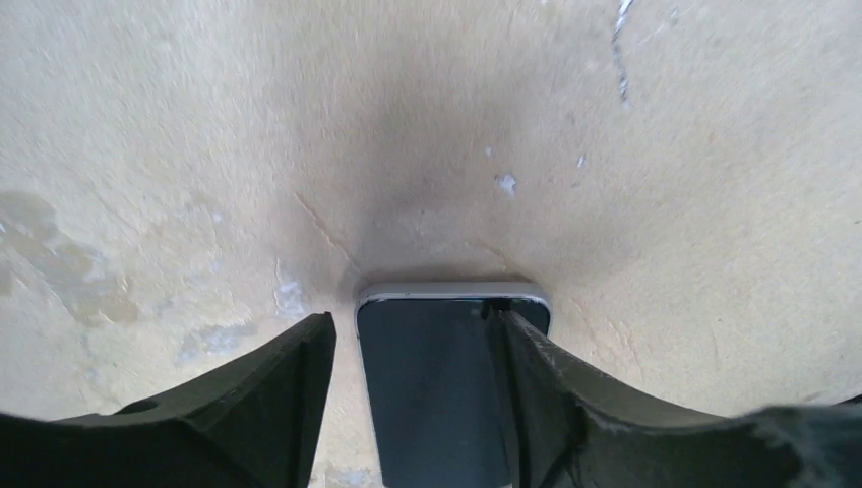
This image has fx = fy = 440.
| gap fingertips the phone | 7 millimetres |
